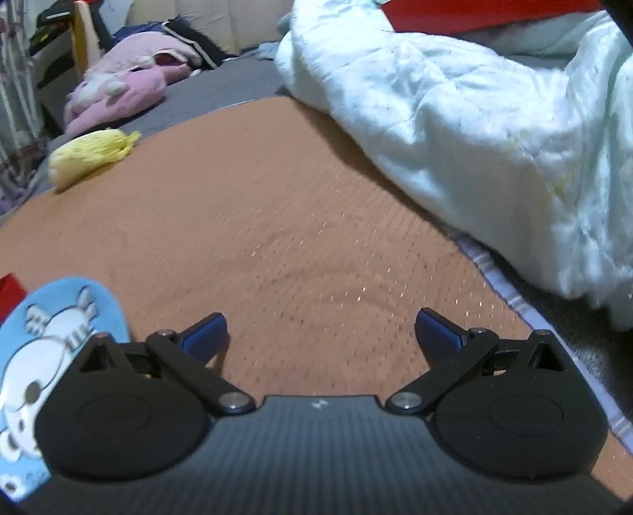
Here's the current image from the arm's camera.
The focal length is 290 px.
Find the depth of the spot at 540,63. Round it.
Answer:
17 cm
Which is nearest the camera out of the orange mat at 301,222 and the spot at 538,161?
Answer:
the spot at 538,161
Tell me how far into the scene the spot at 565,304 sits, measured from the camera. Round it.
Answer:
12 cm
depth from camera for the spot at 221,75
Round it.
Answer:
87 cm
How far is the spot at 165,372 from where the picture was taken? Round it.
Answer:
7 cm
